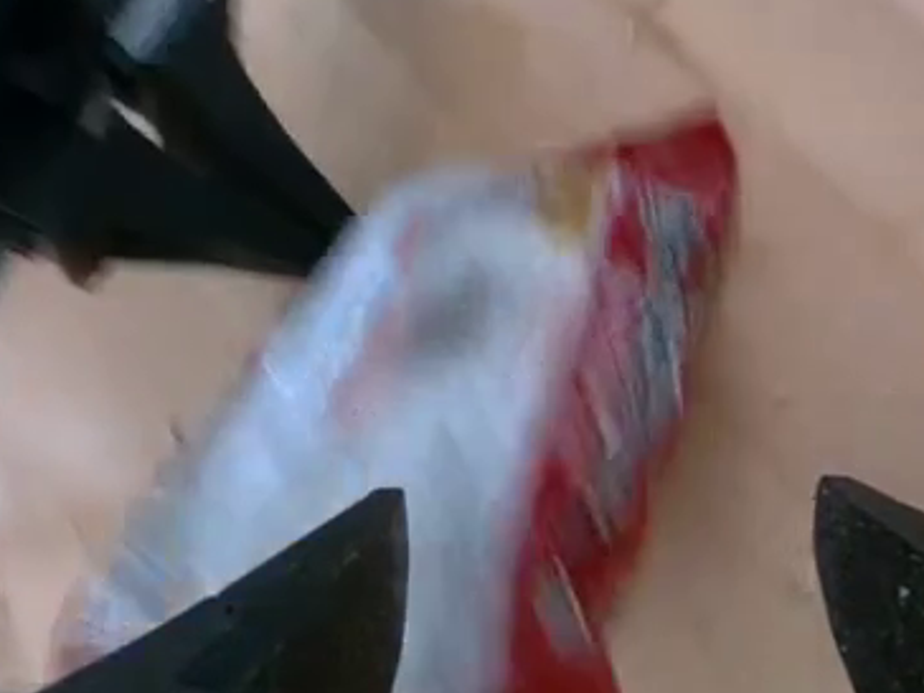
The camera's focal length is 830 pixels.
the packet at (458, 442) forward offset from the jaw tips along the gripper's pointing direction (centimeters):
4.2
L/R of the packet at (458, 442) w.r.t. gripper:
left
